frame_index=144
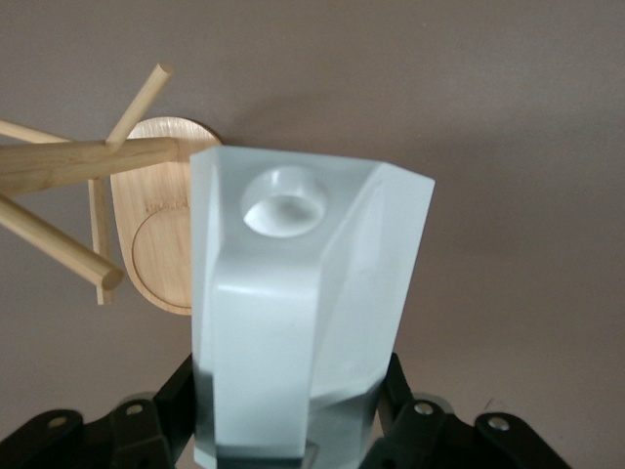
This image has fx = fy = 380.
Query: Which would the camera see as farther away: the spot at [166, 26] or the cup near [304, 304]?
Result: The spot at [166, 26].
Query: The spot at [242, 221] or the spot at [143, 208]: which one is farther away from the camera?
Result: The spot at [143, 208].
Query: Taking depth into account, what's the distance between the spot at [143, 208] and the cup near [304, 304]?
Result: 36 cm.
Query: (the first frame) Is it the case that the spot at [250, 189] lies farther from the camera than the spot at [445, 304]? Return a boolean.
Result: False
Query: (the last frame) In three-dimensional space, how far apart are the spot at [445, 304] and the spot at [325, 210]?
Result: 38 cm.
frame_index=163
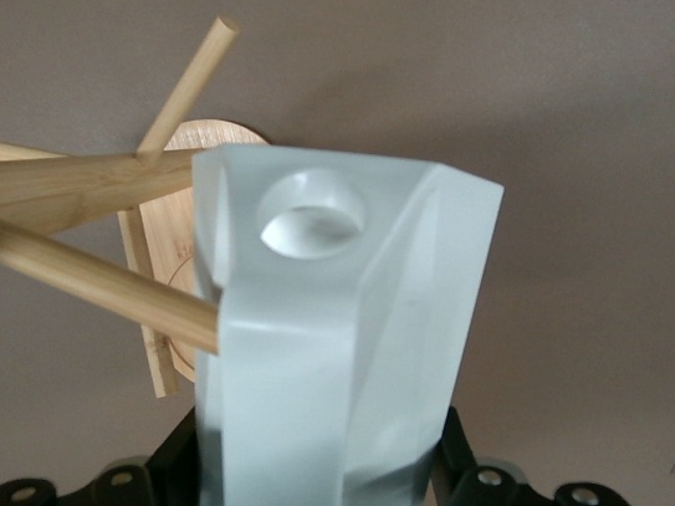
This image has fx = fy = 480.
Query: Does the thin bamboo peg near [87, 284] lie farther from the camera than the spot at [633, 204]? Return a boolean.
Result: False
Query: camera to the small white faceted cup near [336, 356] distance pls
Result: 8 cm.
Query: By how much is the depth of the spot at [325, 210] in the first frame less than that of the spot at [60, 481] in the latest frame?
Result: 31 cm.
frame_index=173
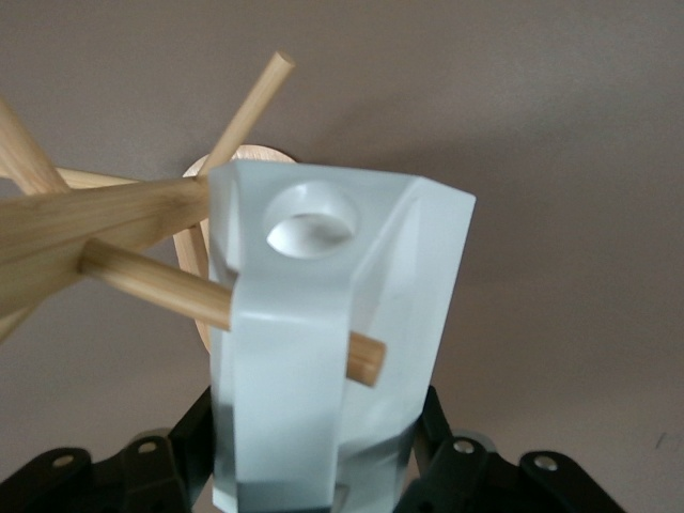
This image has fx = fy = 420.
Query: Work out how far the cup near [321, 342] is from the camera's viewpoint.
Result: 9 cm.
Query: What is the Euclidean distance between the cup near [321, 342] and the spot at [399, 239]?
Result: 4 cm.
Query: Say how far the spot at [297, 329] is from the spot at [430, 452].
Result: 6 cm.
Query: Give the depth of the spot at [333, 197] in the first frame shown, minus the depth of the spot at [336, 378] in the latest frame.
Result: 2 cm.
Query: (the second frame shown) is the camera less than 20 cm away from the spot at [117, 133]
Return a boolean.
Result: False
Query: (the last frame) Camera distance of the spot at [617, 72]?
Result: 34 cm.
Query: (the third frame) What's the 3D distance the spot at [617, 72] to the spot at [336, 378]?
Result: 39 cm.
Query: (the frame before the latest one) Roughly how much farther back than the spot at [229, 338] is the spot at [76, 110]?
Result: 27 cm.
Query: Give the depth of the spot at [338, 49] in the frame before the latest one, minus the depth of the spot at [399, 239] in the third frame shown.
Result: 23 cm.
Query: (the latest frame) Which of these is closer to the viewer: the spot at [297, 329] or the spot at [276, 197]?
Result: The spot at [297, 329].
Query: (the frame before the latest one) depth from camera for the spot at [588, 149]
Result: 37 cm.
